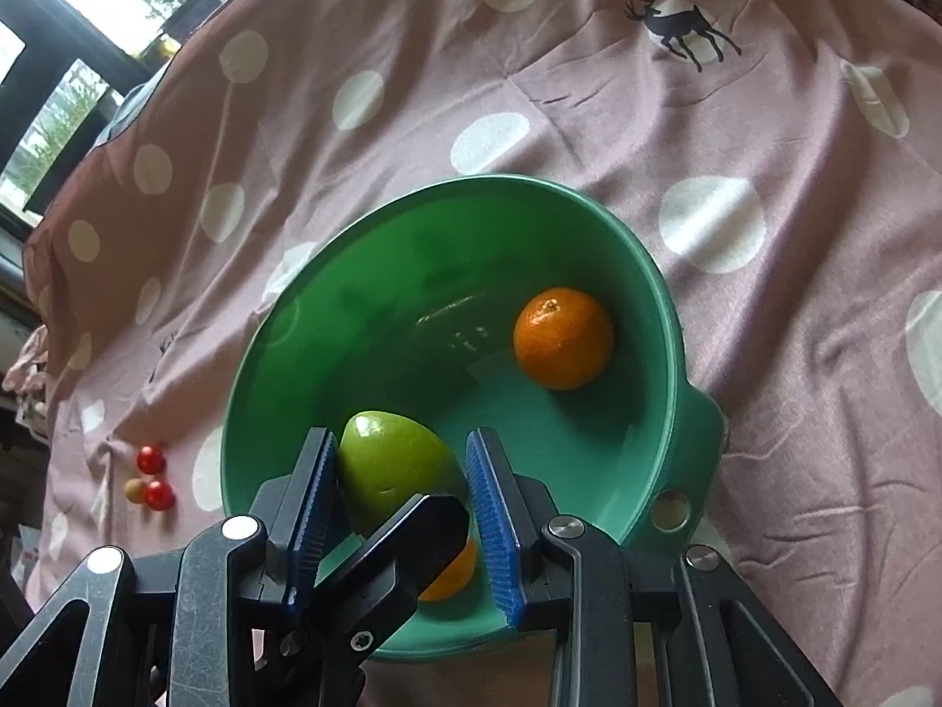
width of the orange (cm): 4.5
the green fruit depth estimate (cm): 11.2
